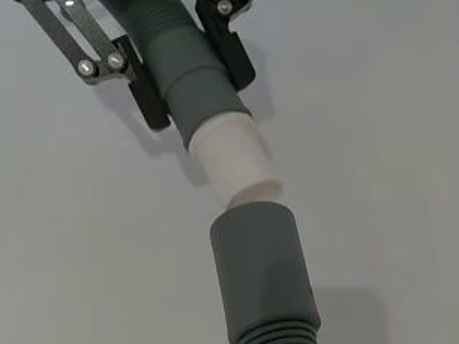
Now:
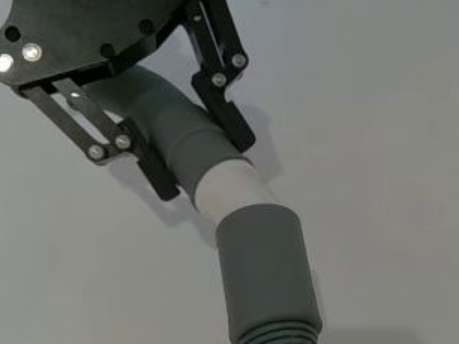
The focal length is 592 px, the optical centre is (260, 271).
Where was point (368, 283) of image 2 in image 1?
[351, 245]
